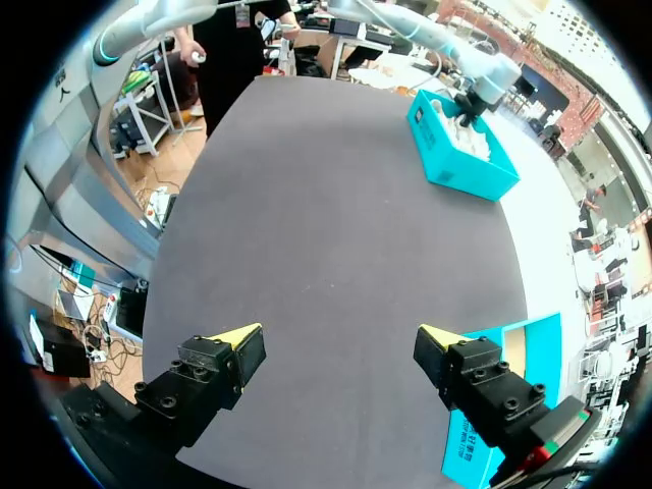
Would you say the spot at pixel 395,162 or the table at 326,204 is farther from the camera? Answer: the spot at pixel 395,162
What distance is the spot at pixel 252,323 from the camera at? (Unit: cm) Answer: 33.4 cm
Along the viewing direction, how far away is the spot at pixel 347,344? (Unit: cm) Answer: 35.0 cm
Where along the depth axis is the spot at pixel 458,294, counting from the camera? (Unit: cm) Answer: 42.7 cm
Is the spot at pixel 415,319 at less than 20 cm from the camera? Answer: no
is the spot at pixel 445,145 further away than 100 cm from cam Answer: no
